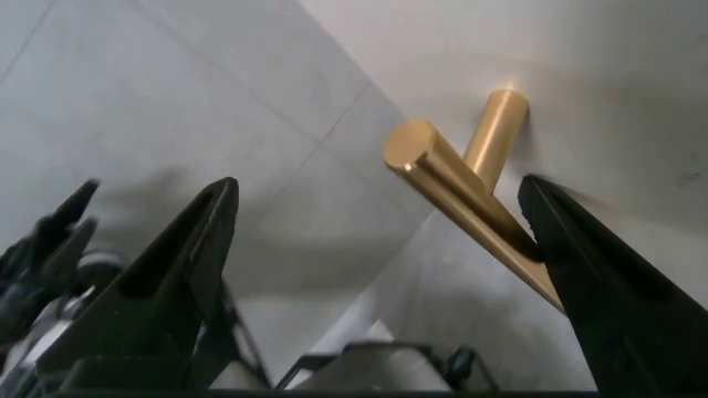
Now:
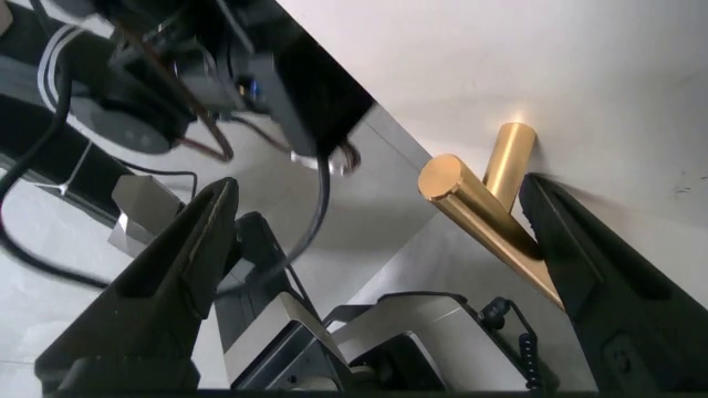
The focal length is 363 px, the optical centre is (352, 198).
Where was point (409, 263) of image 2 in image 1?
[379, 300]
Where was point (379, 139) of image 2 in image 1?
[342, 180]
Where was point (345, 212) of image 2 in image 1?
[310, 253]
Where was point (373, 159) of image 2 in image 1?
[336, 199]
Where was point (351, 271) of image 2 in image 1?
[319, 310]
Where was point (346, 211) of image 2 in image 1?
[311, 252]
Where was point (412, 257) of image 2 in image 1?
[381, 293]
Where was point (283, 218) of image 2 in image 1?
[244, 262]
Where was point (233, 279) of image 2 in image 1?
hidden
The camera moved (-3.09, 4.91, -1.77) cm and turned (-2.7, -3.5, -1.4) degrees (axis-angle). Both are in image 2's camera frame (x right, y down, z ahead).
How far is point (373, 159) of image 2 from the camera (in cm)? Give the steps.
Same point in image 1: (336, 199)
Lens distortion: small
Corrected for the turn = (336, 199) rotated by (2.7, 3.5, 1.4) degrees = (358, 182)
Parallax in y = 182 - 159 = 23 px
Pixels from centre = 182 - 198 = -16 px
Depth = (focal length * move down - pixels from centre * move ahead) / parallax = (363 * 4.91 - (-16) * (-1.77)) / 23 = (1782.33 - 28.32) / 23 = 1754.01 / 23 = 76.3 cm
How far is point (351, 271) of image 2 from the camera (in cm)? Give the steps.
Same point in image 1: (319, 310)
Lens distortion: small
Corrected for the turn = (319, 310) rotated by (2.7, 3.5, 1.4) degrees = (339, 291)
Parallax in y = 291 - 271 = 20 px
Pixels from centre = 291 - 198 = 93 px
Depth = (focal length * move down - pixels from centre * move ahead) / parallax = (363 * 4.91 - 93 * (-1.77)) / 20 = (1782.33 - (-164.61)) / 20 = 1946.94 / 20 = 97.3 cm
